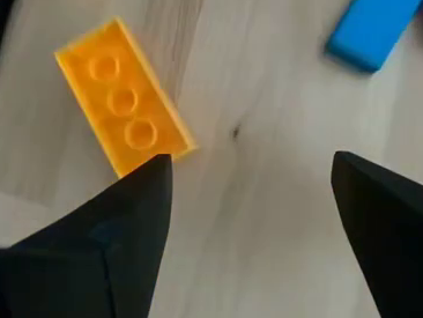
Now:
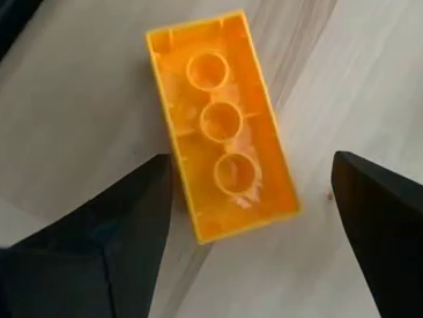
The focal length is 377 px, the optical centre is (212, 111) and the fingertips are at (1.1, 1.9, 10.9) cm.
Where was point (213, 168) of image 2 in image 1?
[124, 134]
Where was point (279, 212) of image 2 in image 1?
[175, 151]
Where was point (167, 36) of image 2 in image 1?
[70, 53]
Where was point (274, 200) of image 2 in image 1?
[169, 144]
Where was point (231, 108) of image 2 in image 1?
[127, 90]
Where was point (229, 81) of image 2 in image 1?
[122, 72]
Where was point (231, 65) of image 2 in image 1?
[120, 60]
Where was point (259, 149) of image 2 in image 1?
[154, 113]
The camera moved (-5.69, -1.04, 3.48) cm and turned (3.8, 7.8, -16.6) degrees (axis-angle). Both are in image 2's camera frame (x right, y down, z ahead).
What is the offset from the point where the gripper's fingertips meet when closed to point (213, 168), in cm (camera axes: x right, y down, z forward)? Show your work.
Same point in image 1: (124, 134)
Lens distortion: small
Corrected for the turn = (124, 134) rotated by (-3.8, -7.8, 16.6) degrees = (61, 125)
Parallax in x = 61 - 213 = -152 px
Pixels from centre = 61 - 212 = -151 px
Depth = (focal length · move right - pixels from centre · move ahead) / parallax = (377 · (-5.69) - (-151) · 3.48) / (-152) = (-2145.13 - (-525.48)) / (-152) = -1619.65 / (-152) = 10.7 cm
Right of the camera = (x - centre x) · depth / focal length = (213 - 212) · 10.7 / 377 = 0.0 cm
Down from the camera = (y - centre y) · depth / focal length = (168 - 111) · 10.7 / 377 = 1.6 cm
Offset = (right, down, depth) - fingertips = (0.0, 1.6, 10.7) - (1.1, 1.9, 10.9) = (-1.1, -0.3, -0.2) cm
Between the fingers? yes
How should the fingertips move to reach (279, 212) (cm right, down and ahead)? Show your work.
Same point in image 1: (175, 151)
Lens distortion: small
Corrected for the turn = (175, 151) rotated by (-3.8, -7.8, 16.6) degrees = (108, 157)
Parallax in x = 108 - 279 = -171 px
Pixels from centre = 108 - 212 = -104 px
Depth = (focal length · move right - pixels from centre · move ahead) / parallax = (377 · (-5.69) - (-104) · 3.48) / (-171) = (-2145.13 - (-361.92)) / (-171) = -1783.21 / (-171) = 10.4 cm
Right of the camera = (x - centre x) · depth / focal length = (279 - 212) · 10.4 / 377 = 1.8 cm
Down from the camera = (y - centre y) · depth / focal length = (212 - 111) · 10.4 / 377 = 2.8 cm
Offset = (right, down, depth) - fingertips = (1.8, 2.8, 10.4) - (1.1, 1.9, 10.9) = (0.7, 0.9, -0.5) cm
Between the fingers? yes
